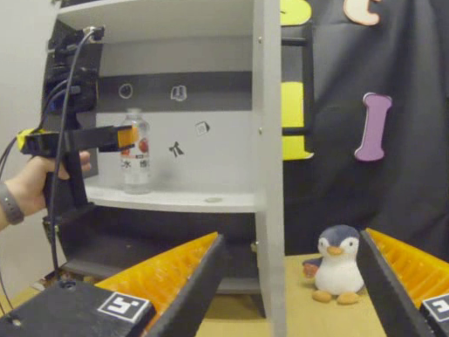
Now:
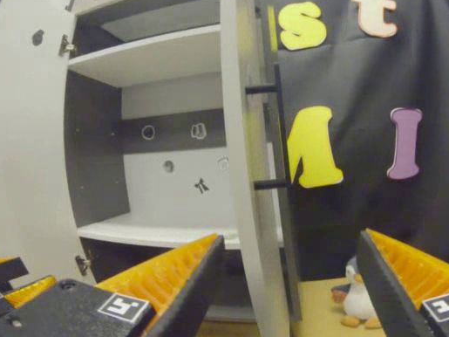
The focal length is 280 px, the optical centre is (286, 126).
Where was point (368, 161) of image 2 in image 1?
[337, 140]
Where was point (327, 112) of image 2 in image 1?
[303, 89]
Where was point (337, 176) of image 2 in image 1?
[307, 152]
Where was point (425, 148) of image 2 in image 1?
[391, 134]
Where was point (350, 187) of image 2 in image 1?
[318, 164]
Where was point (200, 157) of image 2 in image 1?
[177, 120]
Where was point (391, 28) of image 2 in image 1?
[374, 18]
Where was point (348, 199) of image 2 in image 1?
[315, 176]
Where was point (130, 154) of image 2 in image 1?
[104, 113]
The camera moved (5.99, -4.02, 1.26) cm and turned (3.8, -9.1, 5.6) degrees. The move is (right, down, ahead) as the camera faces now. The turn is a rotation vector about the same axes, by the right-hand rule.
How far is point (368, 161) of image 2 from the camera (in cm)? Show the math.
In image 1: (337, 140)
Lens distortion: too large to triangulate
Estimated depth: about 94.9 cm
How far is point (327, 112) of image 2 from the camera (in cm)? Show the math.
In image 1: (303, 89)
Lens distortion: too large to triangulate
Estimated depth: about 96.7 cm
